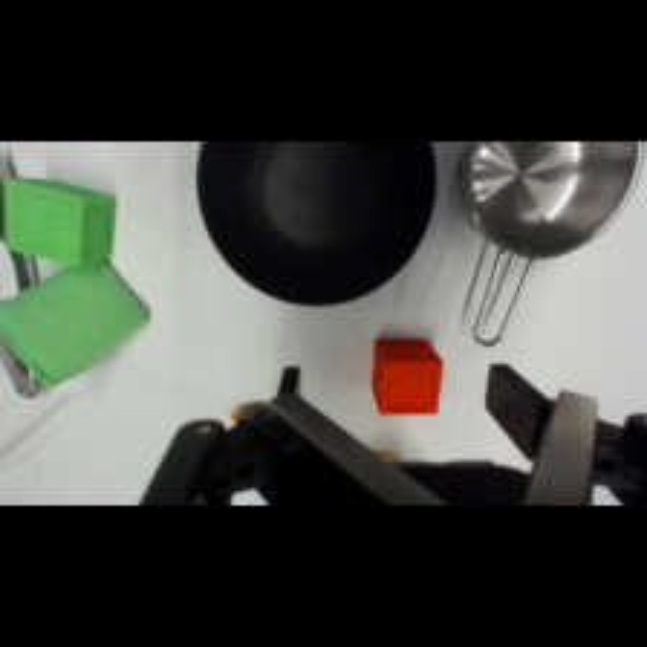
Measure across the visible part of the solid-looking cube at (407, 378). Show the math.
Actual size ≈ 7.4 cm
Opposite edges: (407, 339), (407, 414)
Apparent size = 414 - 339 = 75 px
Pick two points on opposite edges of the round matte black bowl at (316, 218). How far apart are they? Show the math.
Actual size ≈ 16.8 cm
Opposite edges: (206, 223), (426, 223)
Apparent size = 426 - 206 = 220 px
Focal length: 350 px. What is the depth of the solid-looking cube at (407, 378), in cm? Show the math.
Distance = focal length × actual size / apparent size = 350 × 7.4 / 75 = 34.5 cm
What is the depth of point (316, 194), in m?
0.31
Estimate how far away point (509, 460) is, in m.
0.41
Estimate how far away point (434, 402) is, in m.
0.33
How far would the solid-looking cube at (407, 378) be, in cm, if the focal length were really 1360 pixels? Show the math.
Distance = focal length × actual size / apparent size = 1360 × 7.4 / 75 = 134.2 cm
